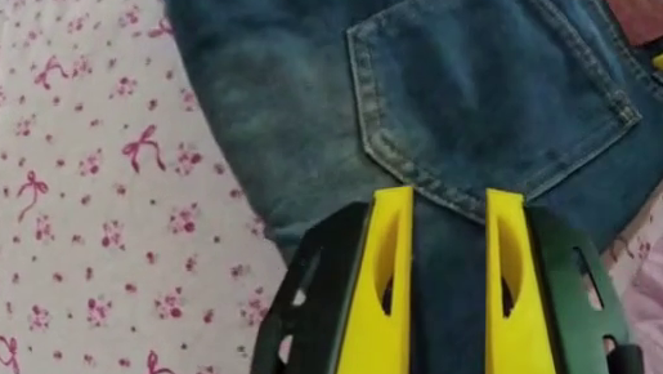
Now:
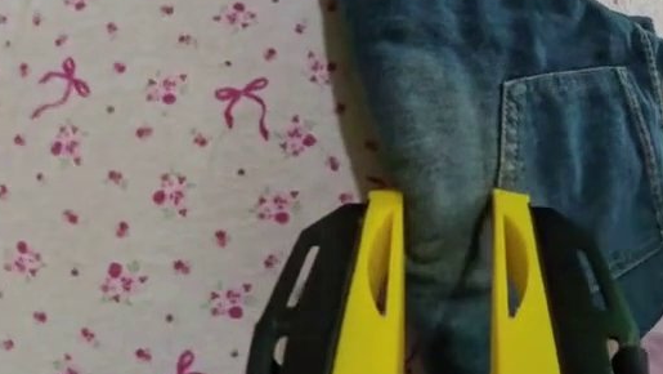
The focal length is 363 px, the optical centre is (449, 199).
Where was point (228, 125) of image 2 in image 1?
[136, 171]
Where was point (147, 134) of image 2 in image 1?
[88, 200]
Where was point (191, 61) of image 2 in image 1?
[101, 136]
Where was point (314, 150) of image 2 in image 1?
[202, 164]
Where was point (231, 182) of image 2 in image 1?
[148, 212]
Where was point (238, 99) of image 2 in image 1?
[138, 149]
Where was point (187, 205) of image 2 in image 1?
[123, 241]
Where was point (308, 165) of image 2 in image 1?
[199, 178]
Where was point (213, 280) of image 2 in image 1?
[153, 291]
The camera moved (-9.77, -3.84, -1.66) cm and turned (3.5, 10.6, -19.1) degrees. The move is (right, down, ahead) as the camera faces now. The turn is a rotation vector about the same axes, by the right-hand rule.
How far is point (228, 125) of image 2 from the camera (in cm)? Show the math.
Match in image 1: (136, 171)
Lens distortion: too large to triangulate
Estimated depth ≈ 15.4 cm
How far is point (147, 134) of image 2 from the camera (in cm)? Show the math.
Match in image 1: (88, 200)
Lens distortion: too large to triangulate
Estimated depth ≈ 13.2 cm
